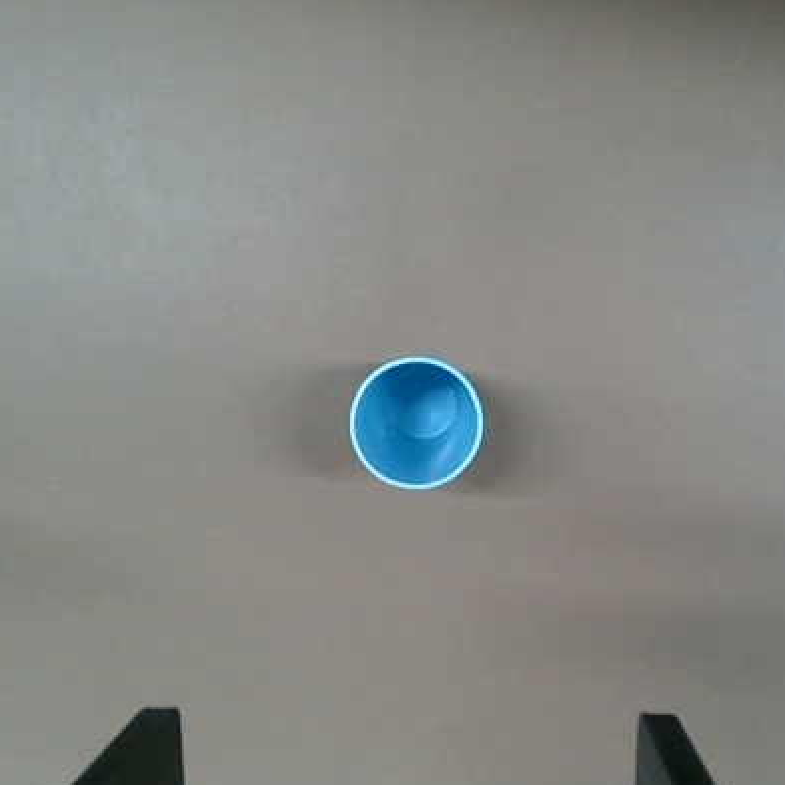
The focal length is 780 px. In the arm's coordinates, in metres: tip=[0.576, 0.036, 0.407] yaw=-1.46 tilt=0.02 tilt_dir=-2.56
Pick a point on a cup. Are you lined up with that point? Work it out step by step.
Cup: pixel (417, 425)
Going straight down, the gripper lands at: (440, 473)
Offset right in the image ≈ -0.017 m
Offset up in the image ≈ 0.022 m
Image right, in the arm's axes = (cos(yaw), sin(yaw)) = (cos(-1.46), sin(-1.46)) = (0.111, -0.994)
Image up, in the arm's axes = (-sin(yaw), cos(yaw)) = (0.994, 0.111)
Move = offset right * image right + offset up * image up = -0.017 * (0.111, -0.994) + 0.022 * (0.994, 0.111) = (0.020, 0.019) m
New position = tip + move = (0.576, 0.036) + (0.020, 0.019) = (0.596, 0.055) m
Length of the move = sqrt(0.020^2 + 0.019^2) = 0.028 m
Lined up (within 0.02 m)? 0.028 >= 0.02, so no
